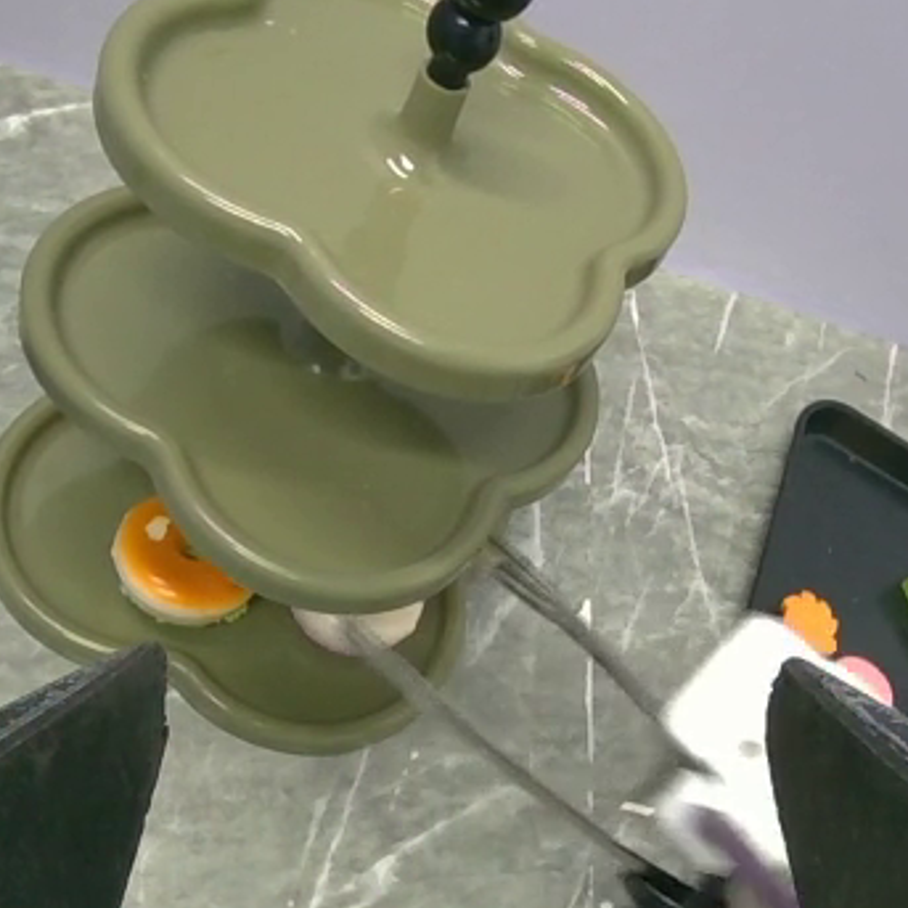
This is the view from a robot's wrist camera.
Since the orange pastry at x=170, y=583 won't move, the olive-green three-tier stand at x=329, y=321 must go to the left in the image to meet it.
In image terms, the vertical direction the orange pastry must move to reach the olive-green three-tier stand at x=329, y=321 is up.
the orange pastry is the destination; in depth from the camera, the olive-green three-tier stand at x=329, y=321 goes farther
